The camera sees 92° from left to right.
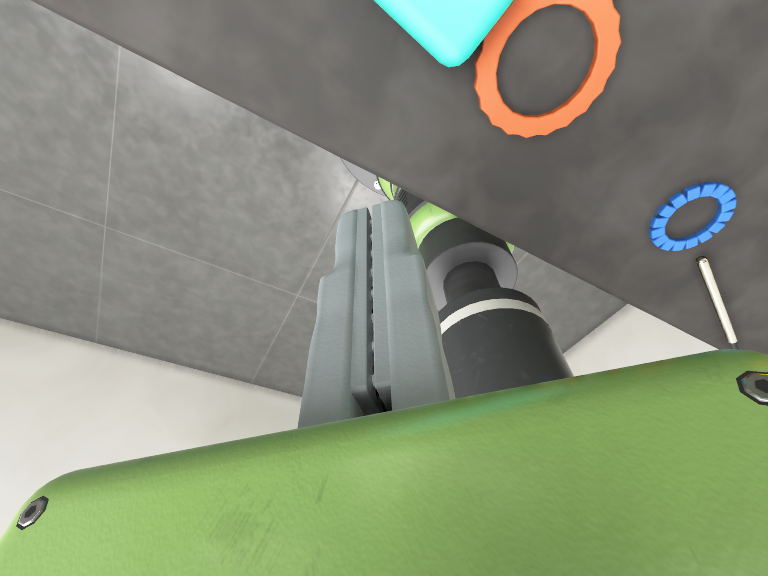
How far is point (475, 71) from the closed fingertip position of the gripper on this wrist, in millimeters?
114

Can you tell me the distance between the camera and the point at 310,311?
1.357 meters

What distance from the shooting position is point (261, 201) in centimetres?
106.8

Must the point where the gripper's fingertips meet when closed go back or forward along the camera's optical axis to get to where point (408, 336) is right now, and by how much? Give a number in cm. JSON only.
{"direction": "back", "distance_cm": 6.9}

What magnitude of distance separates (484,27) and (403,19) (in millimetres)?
37

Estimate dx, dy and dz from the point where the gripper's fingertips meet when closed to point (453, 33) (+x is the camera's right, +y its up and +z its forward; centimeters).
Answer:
(3.4, 8.3, 2.5)

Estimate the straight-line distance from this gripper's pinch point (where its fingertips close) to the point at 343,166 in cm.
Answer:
92.3

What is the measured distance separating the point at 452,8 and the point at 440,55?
0.73 inches

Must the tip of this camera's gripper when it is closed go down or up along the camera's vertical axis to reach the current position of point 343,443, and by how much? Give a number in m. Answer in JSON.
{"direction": "down", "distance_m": 0.051}

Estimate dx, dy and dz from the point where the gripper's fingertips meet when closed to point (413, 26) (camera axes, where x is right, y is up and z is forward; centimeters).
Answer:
(1.6, 8.7, 2.5)

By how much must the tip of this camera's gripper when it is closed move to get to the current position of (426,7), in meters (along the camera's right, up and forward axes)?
(0.021, 0.090, 0.018)

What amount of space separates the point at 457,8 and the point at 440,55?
19 mm

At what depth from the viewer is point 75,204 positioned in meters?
1.055

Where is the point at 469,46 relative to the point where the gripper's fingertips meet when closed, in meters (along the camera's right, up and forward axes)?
(0.042, 0.080, 0.029)

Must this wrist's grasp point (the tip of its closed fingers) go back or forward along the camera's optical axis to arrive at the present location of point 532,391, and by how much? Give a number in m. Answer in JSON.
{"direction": "back", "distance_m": 0.096}

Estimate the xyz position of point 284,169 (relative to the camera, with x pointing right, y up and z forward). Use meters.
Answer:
(-0.270, 0.322, 1.009)

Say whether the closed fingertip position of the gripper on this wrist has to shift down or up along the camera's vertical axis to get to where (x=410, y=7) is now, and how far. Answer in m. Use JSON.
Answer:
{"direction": "up", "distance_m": 0.090}

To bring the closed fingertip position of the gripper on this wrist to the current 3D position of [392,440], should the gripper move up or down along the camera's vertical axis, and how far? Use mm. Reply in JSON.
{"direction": "down", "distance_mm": 50}

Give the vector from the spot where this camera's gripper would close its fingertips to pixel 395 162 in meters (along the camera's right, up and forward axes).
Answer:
(0.010, 0.047, 0.088)

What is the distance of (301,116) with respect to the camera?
8.32 inches
